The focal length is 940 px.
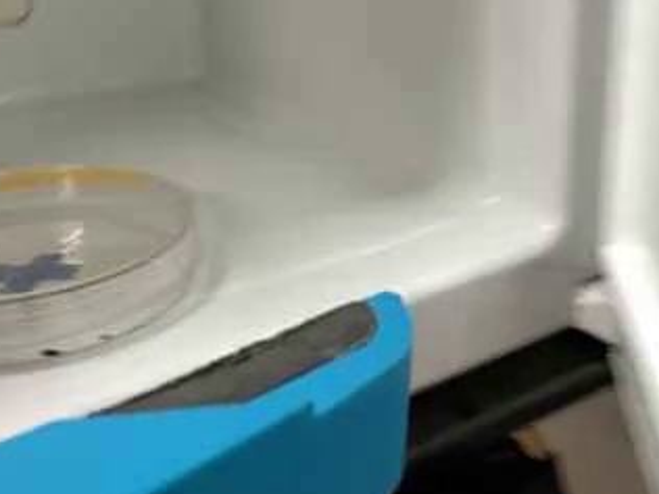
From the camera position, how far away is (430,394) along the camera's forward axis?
0.937 ft

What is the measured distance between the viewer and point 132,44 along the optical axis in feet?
1.54

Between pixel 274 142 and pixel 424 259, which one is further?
pixel 274 142

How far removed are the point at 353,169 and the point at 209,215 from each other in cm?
6.6

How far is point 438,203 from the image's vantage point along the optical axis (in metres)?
0.33

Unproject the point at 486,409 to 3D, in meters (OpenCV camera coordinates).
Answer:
(0.048, 0.049, 0.284)

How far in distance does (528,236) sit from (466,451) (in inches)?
2.66

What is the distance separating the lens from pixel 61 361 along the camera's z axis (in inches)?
9.82

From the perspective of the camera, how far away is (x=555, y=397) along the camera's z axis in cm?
28.7

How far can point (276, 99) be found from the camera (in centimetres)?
43.1

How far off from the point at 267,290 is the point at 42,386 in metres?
0.07

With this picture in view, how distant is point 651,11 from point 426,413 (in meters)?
0.13

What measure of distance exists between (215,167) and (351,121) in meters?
0.06

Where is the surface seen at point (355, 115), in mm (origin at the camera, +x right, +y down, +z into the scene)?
(10, -53, 376)

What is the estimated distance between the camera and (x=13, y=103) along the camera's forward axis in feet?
1.50

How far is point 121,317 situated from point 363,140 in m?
0.14

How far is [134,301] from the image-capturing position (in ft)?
0.90

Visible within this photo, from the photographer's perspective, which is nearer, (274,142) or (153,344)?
(153,344)

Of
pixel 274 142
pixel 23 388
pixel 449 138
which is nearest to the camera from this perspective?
pixel 23 388

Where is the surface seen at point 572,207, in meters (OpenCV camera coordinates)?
(0.074, -0.012, 0.281)

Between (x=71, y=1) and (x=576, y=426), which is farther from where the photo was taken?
(x=71, y=1)

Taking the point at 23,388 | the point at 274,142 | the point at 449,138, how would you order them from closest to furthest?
the point at 23,388 < the point at 449,138 < the point at 274,142

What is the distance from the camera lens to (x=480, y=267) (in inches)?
10.98
